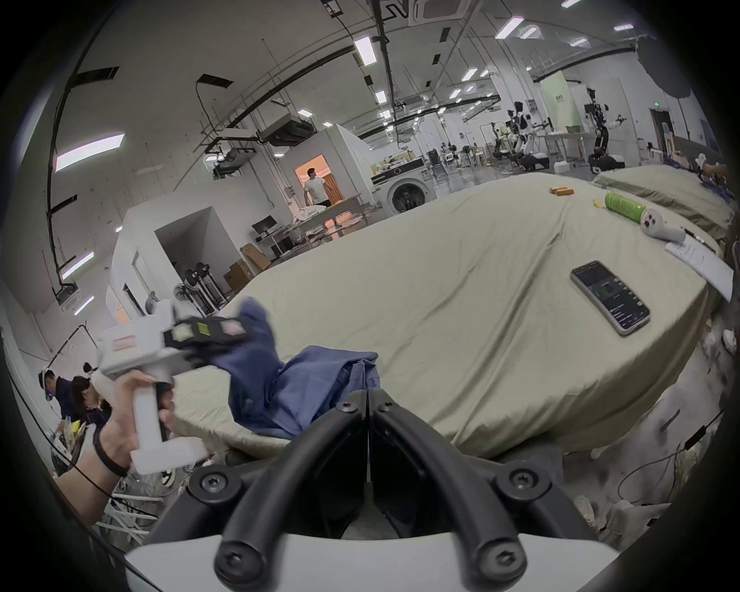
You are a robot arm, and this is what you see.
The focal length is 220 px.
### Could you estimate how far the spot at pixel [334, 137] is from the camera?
I'd estimate 5.78m.

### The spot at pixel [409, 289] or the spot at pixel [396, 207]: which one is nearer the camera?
The spot at pixel [409, 289] is closer to the camera.

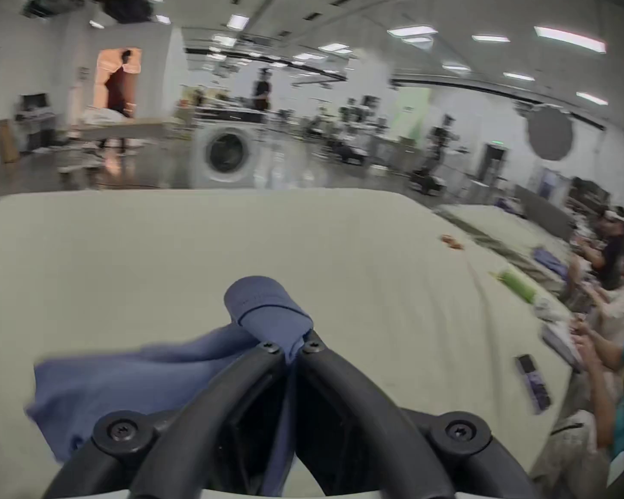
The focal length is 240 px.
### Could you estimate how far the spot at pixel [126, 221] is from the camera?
I'd estimate 0.53m.

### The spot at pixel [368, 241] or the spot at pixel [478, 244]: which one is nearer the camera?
The spot at pixel [368, 241] is closer to the camera.

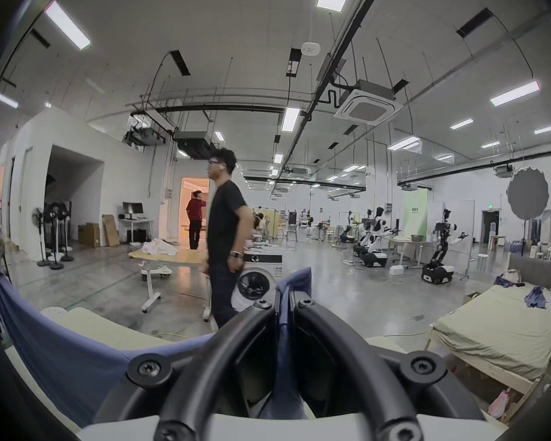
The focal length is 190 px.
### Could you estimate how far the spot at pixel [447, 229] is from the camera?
I'd estimate 2.86m.

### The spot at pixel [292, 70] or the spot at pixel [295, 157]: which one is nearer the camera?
The spot at pixel [292, 70] is closer to the camera.

